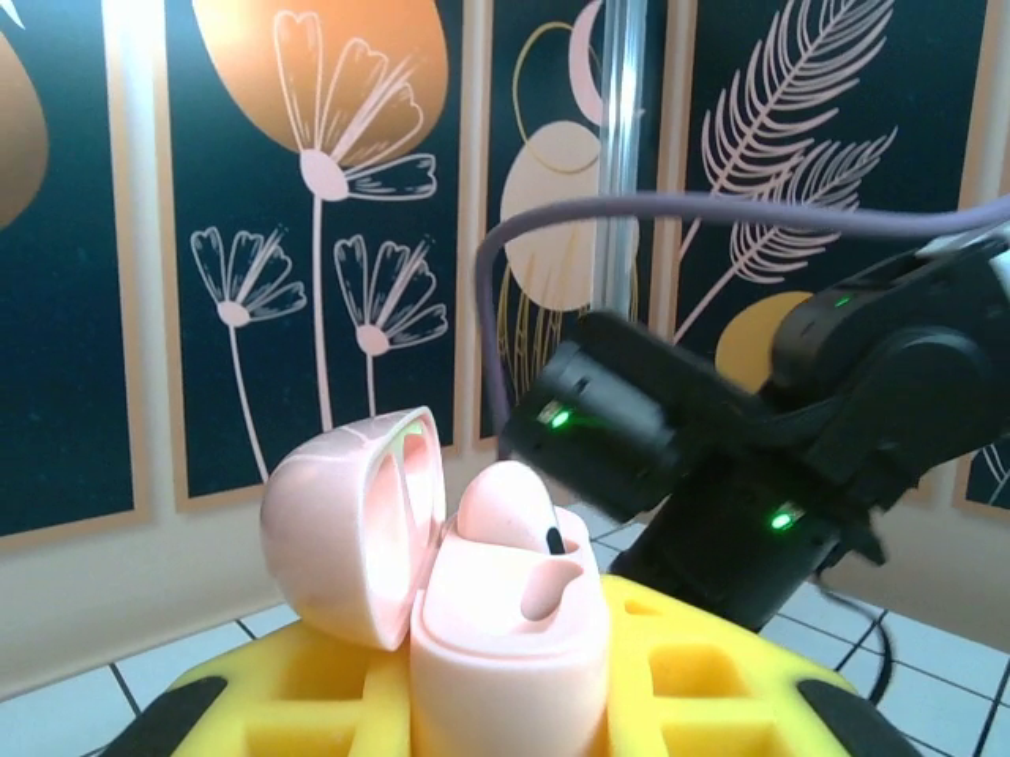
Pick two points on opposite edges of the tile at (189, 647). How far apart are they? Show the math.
Physical span ≈ 9.3 cm
Endpoints: (129, 687), (228, 623)
Span in the image = √((228 − 129)² + (687 − 623)²) = 118 px
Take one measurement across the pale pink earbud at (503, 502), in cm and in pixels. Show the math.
Physical span ≈ 1.3 cm
Endpoints: (463, 496), (553, 510)
Span in the image = √((553 − 463)² + (510 − 496)²) = 91 px
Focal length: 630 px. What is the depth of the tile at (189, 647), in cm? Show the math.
Distance from the camera = focal length × physical span ÷ span in the image = 630 × 9.3 ÷ 118 = 49.7 cm
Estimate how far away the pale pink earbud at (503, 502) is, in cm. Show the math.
Distance from the camera = focal length × physical span ÷ span in the image = 630 × 1.3 ÷ 91 = 9.0 cm
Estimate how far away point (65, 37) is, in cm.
45.3
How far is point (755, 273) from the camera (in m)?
0.776
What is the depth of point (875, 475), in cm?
19.4
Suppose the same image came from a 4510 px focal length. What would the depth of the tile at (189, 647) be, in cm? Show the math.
Distance from the camera = focal length × physical span ÷ span in the image = 4510 × 9.3 ÷ 118 = 355.4 cm
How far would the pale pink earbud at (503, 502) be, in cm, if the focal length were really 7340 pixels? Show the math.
Distance from the camera = focal length × physical span ÷ span in the image = 7340 × 1.3 ÷ 91 = 104.9 cm
